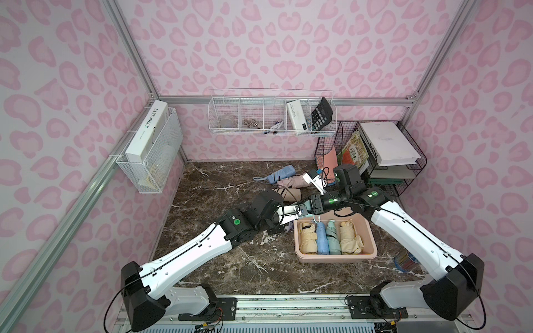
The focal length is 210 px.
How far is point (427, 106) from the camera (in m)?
0.93
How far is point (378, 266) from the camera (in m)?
0.85
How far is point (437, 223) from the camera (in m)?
0.89
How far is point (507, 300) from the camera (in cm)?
62.2
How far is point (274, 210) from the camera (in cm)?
53.7
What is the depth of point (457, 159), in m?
0.80
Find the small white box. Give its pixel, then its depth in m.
(296, 111), 0.929 m
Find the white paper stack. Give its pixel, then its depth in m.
(390, 147), 0.943 m
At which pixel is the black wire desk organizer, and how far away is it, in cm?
(394, 180), 99.2 cm
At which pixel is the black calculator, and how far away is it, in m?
(321, 116), 0.936 m
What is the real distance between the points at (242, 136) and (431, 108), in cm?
90.2
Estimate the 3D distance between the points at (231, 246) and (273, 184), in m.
0.65
